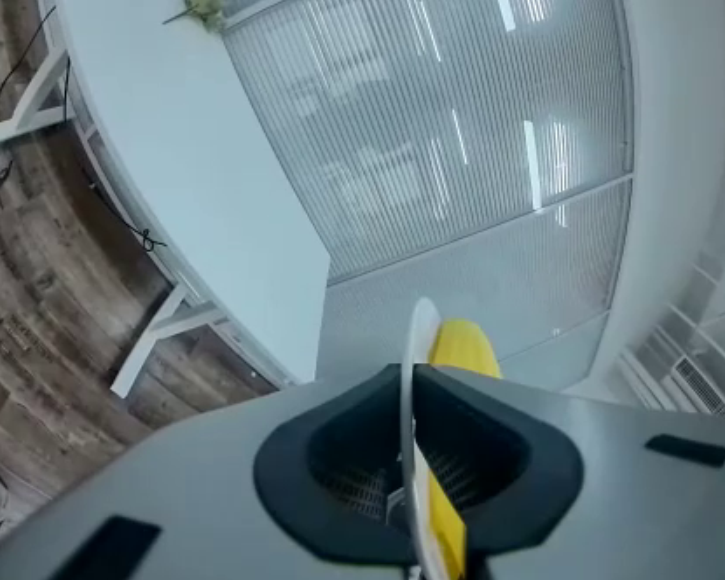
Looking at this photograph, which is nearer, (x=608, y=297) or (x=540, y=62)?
(x=540, y=62)

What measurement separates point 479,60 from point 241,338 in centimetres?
174.9

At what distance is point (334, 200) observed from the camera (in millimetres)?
1024

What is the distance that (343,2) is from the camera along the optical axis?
554 millimetres

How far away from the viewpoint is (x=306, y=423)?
2.88 inches

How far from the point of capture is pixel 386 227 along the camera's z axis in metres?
1.108

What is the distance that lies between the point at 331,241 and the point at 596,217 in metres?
1.419

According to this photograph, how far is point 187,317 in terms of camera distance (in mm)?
902

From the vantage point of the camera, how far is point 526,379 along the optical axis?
2043 mm

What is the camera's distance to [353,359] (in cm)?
165.4

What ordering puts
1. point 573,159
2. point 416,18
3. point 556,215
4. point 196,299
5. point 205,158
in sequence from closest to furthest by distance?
point 205,158 < point 416,18 < point 573,159 < point 556,215 < point 196,299

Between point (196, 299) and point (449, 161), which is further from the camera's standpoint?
point (196, 299)

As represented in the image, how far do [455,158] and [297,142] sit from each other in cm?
60.8

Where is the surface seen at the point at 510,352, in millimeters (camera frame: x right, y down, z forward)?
(1054, 487, 1736)

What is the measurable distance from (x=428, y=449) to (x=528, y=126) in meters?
1.188

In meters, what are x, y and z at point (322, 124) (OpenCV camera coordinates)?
(-0.162, -0.579, 0.831)

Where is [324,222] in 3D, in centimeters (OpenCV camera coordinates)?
(-16.6, -27.8, 108.8)

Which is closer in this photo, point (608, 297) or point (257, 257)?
point (257, 257)

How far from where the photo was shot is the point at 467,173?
0.942 meters

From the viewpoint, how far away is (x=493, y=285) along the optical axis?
1.322 meters

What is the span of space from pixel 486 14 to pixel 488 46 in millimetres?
118

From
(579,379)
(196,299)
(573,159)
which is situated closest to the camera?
(573,159)

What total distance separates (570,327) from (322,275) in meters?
1.856
